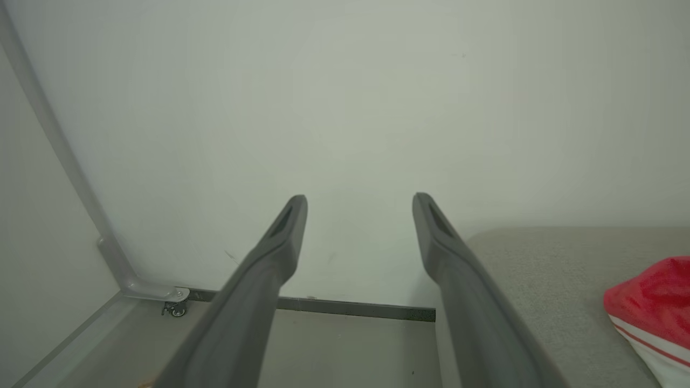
- How far is point x=200, y=262 from where the picture was taken? [meters] Format: JSON
- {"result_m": 0.700}
- Need to know if point x=380, y=22 is further from the camera than point x=84, y=125. Format: JSON
- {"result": false}
- Which one is farther, camera-wise: point x=295, y=304 or point x=520, y=241? Format: JSON
- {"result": "point x=295, y=304"}
- Please verify whether the lens is less than 0.48 m from point x=514, y=59. Format: JSON
- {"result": true}
- Need depth of point x=612, y=168 from the camera. [meters] Format: JSON
- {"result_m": 0.408}
- Report the point-to-point distance between point x=295, y=304 and point x=612, y=168. [meters] Format: JSON
- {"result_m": 0.722}
